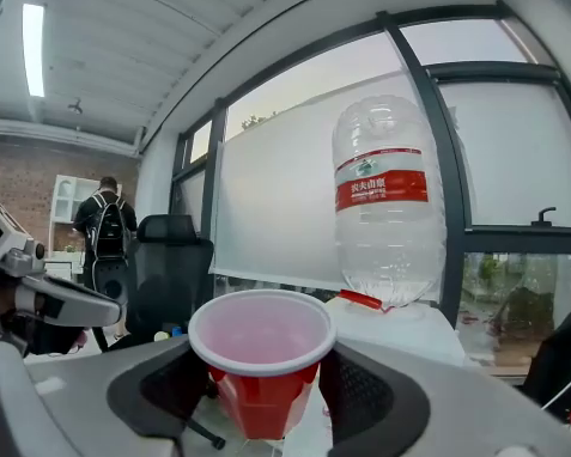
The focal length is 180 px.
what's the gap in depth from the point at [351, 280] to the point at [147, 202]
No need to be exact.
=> approximately 1.5 meters
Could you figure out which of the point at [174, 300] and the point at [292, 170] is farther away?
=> the point at [292, 170]
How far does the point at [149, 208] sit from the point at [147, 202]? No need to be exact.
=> approximately 0.1 meters
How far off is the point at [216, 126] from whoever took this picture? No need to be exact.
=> approximately 1.6 meters
